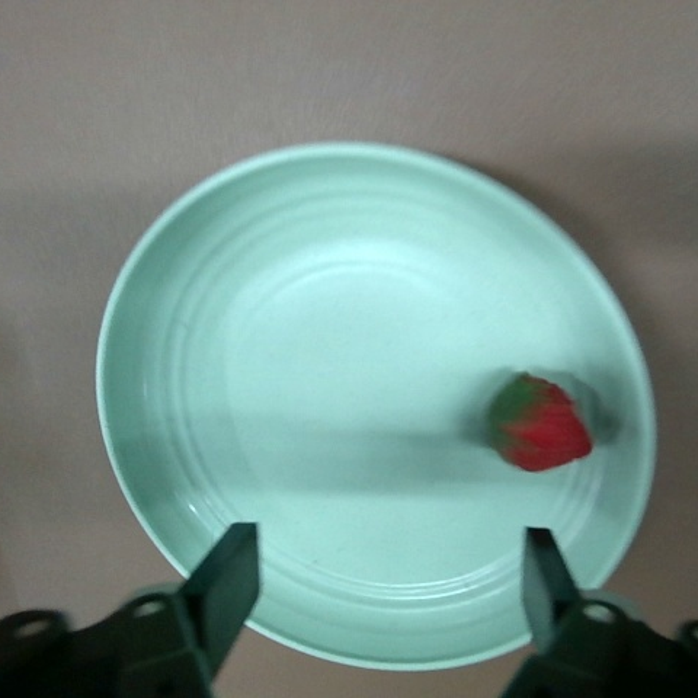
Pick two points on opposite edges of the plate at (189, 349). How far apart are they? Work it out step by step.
Actual size ≈ 19.4 cm
Edges: (149, 230), (604, 580)
Size in pixels = √((604 − 149)² + (580 − 230)²) = 574 px
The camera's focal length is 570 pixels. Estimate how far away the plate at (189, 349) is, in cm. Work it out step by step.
Distance from the camera = focal length × actual size ÷ size in pixels = 570 × 19.4 ÷ 574 = 19.3 cm
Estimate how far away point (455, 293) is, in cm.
19.3
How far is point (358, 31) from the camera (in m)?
0.180
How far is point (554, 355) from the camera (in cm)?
19.2
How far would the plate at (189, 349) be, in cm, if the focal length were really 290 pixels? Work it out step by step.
Distance from the camera = focal length × actual size ÷ size in pixels = 290 × 19.4 ÷ 574 = 9.8 cm
